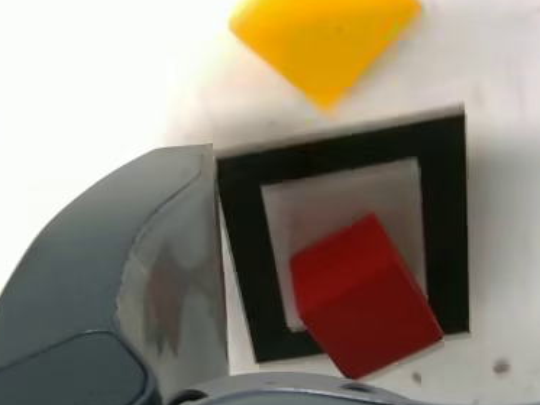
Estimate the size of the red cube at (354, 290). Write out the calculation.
Physical size ≈ 5.3 cm
Edges: (327, 239), (392, 362)
Size in the image = √((392 - 327)² + (362 - 239)²) = 139 px
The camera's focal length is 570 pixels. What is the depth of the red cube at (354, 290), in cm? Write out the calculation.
Depth = focal length · physical size / size in the image = 570 · 5.3 / 139 = 21.7 cm
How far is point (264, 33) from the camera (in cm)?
16.0
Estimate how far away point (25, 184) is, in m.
0.227
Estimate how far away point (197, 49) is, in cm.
20.2
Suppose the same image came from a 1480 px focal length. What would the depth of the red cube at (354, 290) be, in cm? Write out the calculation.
Depth = focal length · physical size / size in the image = 1480 · 5.3 / 139 = 56.4 cm
